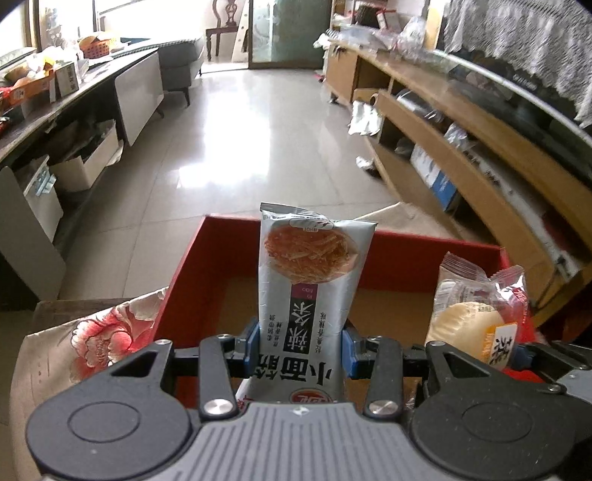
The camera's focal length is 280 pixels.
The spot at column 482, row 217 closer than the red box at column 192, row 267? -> no
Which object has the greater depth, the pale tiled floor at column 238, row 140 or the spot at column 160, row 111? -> the spot at column 160, row 111
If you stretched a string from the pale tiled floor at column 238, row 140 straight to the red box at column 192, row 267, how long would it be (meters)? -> 0.976 meters
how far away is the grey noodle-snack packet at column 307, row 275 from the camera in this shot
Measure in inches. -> 5.2 inches
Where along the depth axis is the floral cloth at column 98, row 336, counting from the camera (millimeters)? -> 206 millimeters
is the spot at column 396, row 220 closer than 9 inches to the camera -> no
